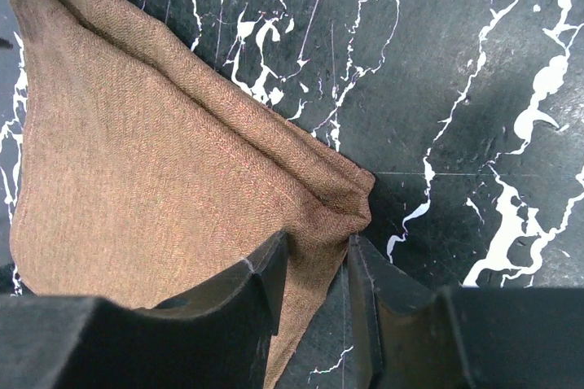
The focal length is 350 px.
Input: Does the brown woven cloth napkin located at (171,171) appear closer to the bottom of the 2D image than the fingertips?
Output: No
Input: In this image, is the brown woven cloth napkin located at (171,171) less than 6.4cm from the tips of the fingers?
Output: No
